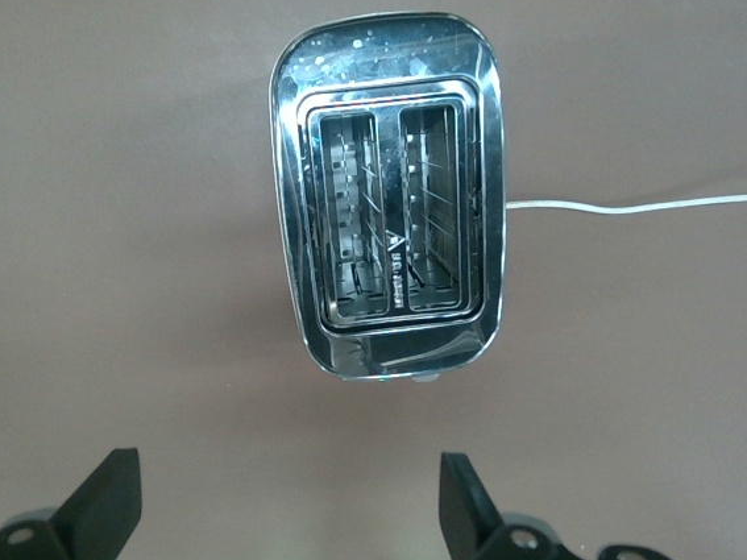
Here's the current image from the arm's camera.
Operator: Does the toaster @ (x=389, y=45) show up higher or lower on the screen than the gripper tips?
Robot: Higher.
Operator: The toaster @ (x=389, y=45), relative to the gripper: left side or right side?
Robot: Right.
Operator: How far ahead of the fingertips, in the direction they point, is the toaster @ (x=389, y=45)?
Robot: 7 inches.
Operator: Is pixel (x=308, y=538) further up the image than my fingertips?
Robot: No.
